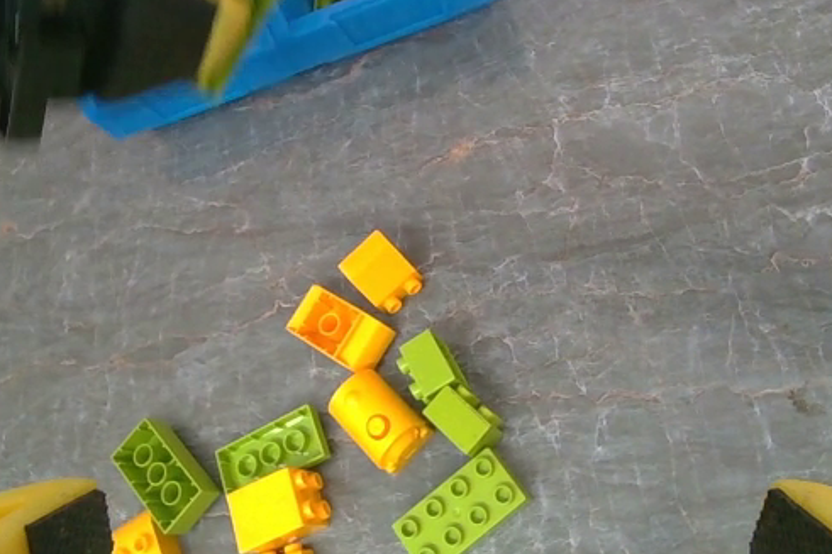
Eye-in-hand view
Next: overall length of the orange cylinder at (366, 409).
0.053 meters
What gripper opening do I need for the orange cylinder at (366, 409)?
0.032 meters
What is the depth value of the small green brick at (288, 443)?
0.380 meters
